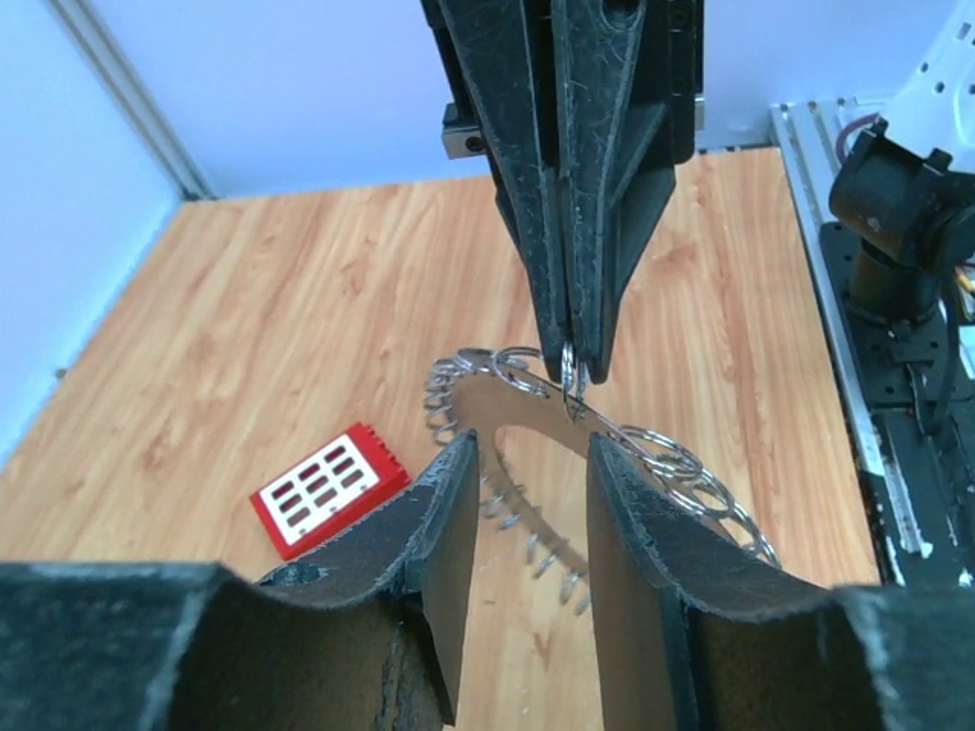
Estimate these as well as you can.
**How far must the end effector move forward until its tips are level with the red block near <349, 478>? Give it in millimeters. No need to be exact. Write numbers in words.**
One hundred fifty-three millimetres.

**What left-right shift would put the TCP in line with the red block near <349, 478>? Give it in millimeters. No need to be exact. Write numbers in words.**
One hundred thirty-three millimetres to the left.

